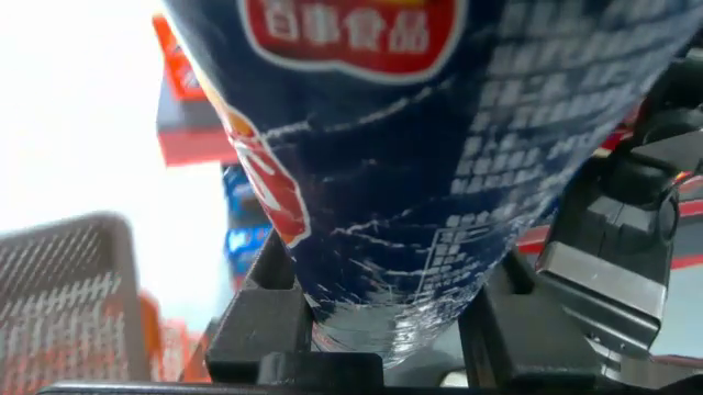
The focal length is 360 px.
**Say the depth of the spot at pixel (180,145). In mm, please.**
The camera sees the spot at pixel (180,145) at a depth of 393mm.

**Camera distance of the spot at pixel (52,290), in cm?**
The depth of the spot at pixel (52,290) is 38.9cm.

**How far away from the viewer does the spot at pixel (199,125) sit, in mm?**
From where the picture was taken, the spot at pixel (199,125) is about 384mm away.

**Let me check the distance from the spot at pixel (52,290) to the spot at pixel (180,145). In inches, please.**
The segment joining the spot at pixel (52,290) and the spot at pixel (180,145) has a length of 8.3in.

